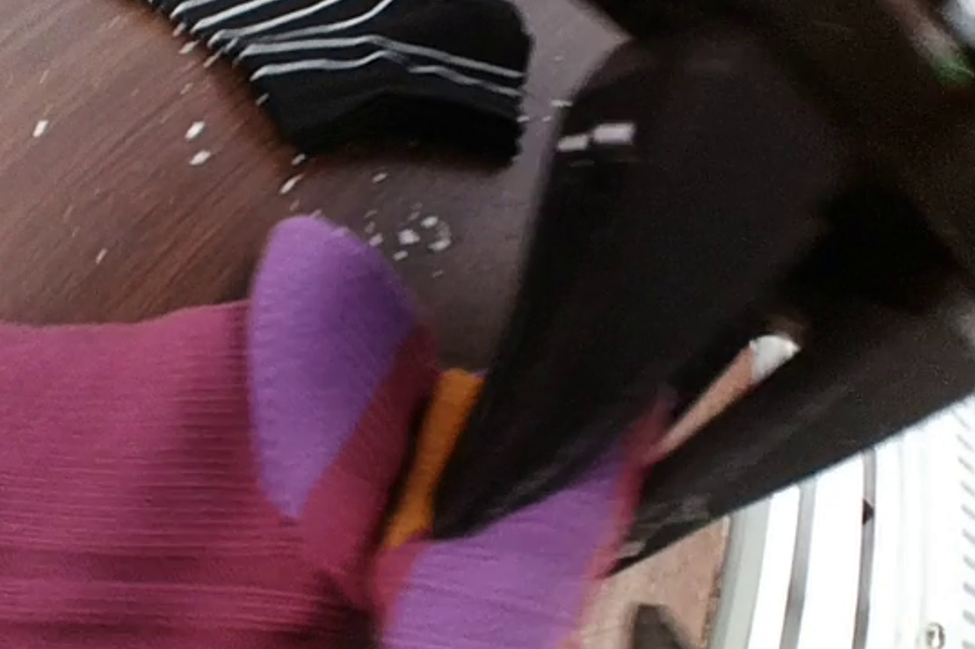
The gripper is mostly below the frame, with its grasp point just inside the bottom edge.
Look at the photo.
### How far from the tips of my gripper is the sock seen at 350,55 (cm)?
Approximately 14.8 cm.

